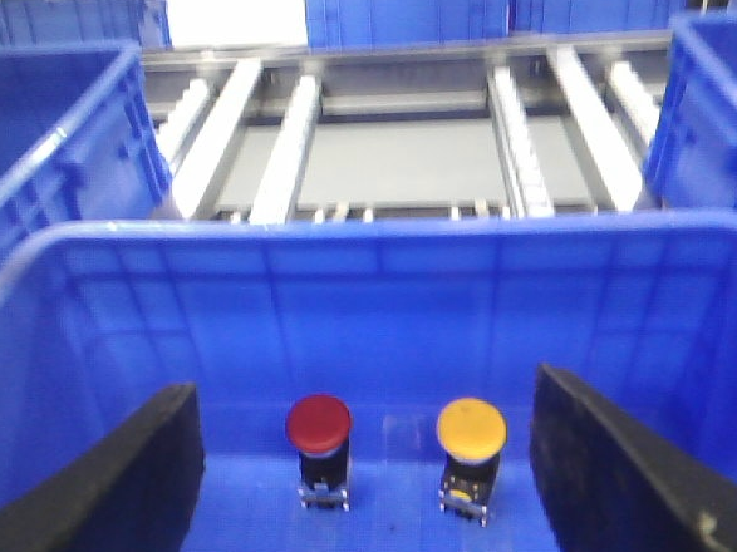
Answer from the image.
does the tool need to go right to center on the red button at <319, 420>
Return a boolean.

False

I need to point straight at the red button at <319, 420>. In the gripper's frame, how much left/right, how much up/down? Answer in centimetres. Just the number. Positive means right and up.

-2.4, -14.9

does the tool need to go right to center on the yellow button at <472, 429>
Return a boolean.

True

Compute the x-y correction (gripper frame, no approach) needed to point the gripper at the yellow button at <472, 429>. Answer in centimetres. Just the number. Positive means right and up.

6.3, -14.5

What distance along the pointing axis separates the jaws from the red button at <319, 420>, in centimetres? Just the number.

20.8

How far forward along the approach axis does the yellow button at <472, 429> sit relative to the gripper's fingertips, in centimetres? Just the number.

19.5

